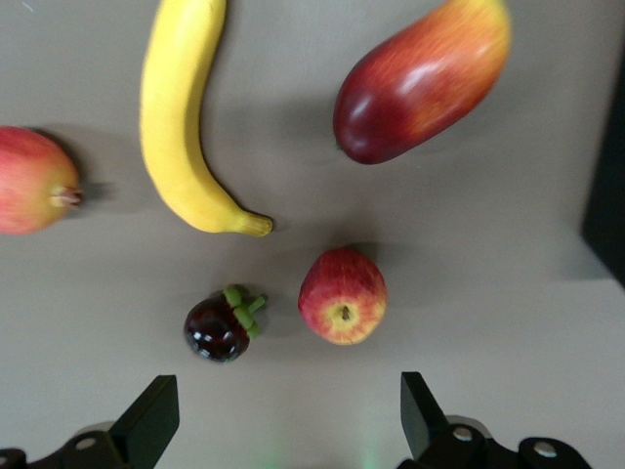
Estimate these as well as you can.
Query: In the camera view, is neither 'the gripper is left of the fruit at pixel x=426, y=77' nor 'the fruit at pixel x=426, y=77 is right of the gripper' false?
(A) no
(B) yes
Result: (B) yes
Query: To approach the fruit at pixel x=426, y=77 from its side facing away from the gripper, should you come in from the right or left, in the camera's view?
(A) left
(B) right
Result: (B) right
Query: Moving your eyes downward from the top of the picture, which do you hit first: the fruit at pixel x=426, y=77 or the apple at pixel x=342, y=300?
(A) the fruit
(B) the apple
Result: (A) the fruit
